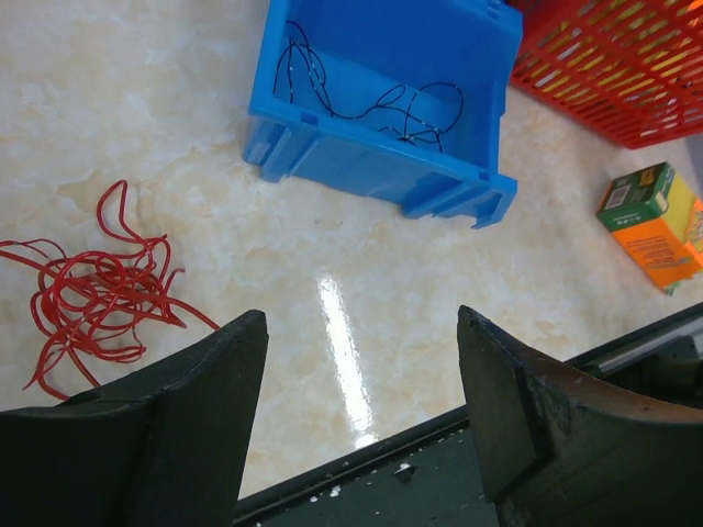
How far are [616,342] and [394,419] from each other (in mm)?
312

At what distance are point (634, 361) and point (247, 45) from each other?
541 mm

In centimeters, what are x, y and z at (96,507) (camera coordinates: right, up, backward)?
(-3.7, -3.5, -6.0)

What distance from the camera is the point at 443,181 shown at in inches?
12.91

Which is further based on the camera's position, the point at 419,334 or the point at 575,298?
the point at 575,298

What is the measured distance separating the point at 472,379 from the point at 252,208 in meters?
0.268

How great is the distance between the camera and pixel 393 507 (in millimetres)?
359

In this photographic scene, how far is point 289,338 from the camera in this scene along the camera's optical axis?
34.9 cm

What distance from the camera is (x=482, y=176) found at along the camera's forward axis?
316 mm

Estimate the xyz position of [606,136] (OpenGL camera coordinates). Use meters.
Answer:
(0.321, 0.164, -0.546)

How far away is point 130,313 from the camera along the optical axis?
29.1 cm

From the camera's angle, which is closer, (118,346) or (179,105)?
(118,346)

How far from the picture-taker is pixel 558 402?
72 mm

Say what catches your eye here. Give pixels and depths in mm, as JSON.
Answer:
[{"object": "blue bin", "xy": [328, 154], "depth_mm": 308}]

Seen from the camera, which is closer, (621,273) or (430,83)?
(430,83)

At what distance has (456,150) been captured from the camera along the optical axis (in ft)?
1.436

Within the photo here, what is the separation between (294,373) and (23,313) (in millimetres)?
190

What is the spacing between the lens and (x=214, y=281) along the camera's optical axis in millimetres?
331
